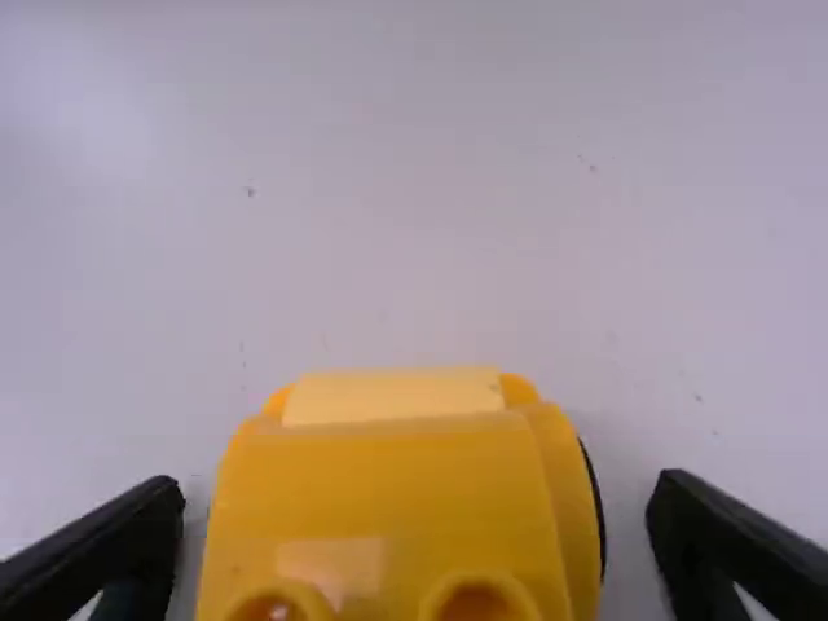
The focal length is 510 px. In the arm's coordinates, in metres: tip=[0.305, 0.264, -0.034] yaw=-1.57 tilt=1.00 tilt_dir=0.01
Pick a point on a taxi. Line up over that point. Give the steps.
Taxi: pixel (388, 498)
Going straight down, the gripper lands at: (419, 502)
Gap right in the picture ≈ -0.003 m
Gap up in the picture ≈ -0.007 m
Picture right, in the arm's axes = (cos(yaw), sin(yaw)) = (cos(-1.57), sin(-1.57)) = (0.001, -1.000)
Picture up, in the arm's axes = (-sin(yaw), cos(yaw)) = (1.000, 0.001)
Move = gap right · picture right + gap up · picture up = -0.003 · (0.001, -1.000) + (-0.007) · (1.000, 0.001) = (-0.007, 0.003) m
New position = tip + move = (0.305, 0.264) + (-0.007, 0.003) = (0.298, 0.267) m
Length of the move = √((-0.007)² + 0.003²) = 0.008 m
Already lined up (within 0.02 m)? 0.008 < 0.02, so yes
